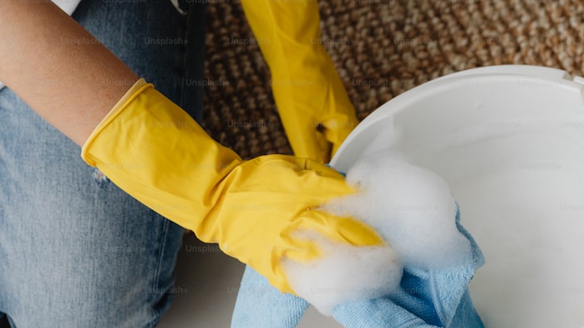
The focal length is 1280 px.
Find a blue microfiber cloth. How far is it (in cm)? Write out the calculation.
Location: (371, 316)
Opposite edges: (231, 316), (471, 301)
Size in the image = sqrt((471 - 231)^2 + (316 - 301)^2) = 240 px
Physical size ≈ 20.1 cm
Distance = focal length * physical size / size in the image = 1280 * 20.1 / 240 = 107.2 cm
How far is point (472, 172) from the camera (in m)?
1.289
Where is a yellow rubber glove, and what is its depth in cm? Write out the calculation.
Location: (221, 187)
Opposite edges: (96, 127), (381, 244)
Size in the image = sqrt((381 - 96)^2 + (244 - 127)^2) = 308 px
Physical size ≈ 25.6 cm
Distance = focal length * physical size / size in the image = 1280 * 25.6 / 308 = 106.4 cm
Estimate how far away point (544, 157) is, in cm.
126.6
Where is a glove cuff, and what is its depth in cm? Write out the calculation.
Location: (111, 117)
Opposite edges: (81, 158), (143, 78)
Size in the image = sqrt((143 - 81)^2 + (158 - 78)^2) = 101 px
Physical size ≈ 8.4 cm
Distance = focal length * physical size / size in the image = 1280 * 8.4 / 101 = 106.5 cm
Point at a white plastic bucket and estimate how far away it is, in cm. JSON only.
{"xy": [539, 271], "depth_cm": 124.4}
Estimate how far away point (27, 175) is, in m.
1.284
